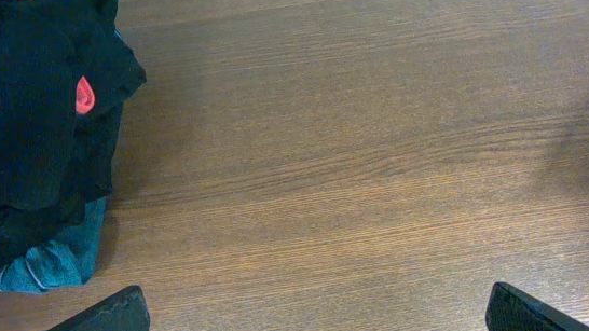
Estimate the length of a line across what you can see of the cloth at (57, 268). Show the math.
Actual span ≈ 4.6 cm
Edges: (40, 244), (69, 285)
Apparent span = √((69 − 40)² + (285 − 244)²) = 50 px
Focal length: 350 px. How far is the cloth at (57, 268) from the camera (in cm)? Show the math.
Distance = focal length × actual span ÷ apparent span = 350 × 4.6 ÷ 50 = 32.2 cm
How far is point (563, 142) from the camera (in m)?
0.378
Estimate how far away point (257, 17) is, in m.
0.475
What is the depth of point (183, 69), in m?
0.445
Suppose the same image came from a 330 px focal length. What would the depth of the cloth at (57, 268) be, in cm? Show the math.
Distance = focal length × actual span ÷ apparent span = 330 × 4.6 ÷ 50 = 30.4 cm
